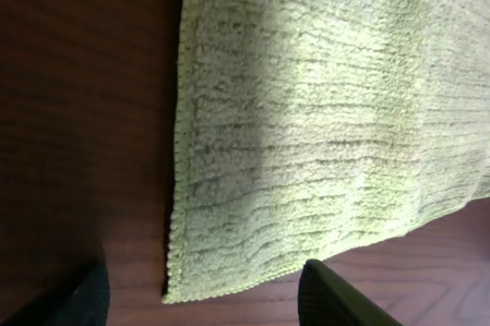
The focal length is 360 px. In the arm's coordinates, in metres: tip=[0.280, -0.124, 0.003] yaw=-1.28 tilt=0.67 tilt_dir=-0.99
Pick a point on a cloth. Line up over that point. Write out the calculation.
Cloth: pixel (354, 52)
Where the gripper would land: (167, 252)
Offset right in the image: about 0.082 m
Offset up in the image: about 0.059 m
Image right, in the arm's axes = (cos(yaw), sin(yaw)) = (cos(-1.28), sin(-1.28)) = (0.287, -0.958)
Image up, in the arm's axes = (-sin(yaw), cos(yaw)) = (0.958, 0.287)
Move = offset right * image right + offset up * image up = 0.082 * (0.287, -0.958) + 0.059 * (0.958, 0.287) = (0.080, -0.062) m
Target = tip + move = (0.280, -0.124) + (0.080, -0.062) = (0.360, -0.186) m
Distance to move = sqrt(0.080^2 + (-0.062)^2) = 0.101 m
Already lined up (within 0.02 m)? 0.101 >= 0.02, so no
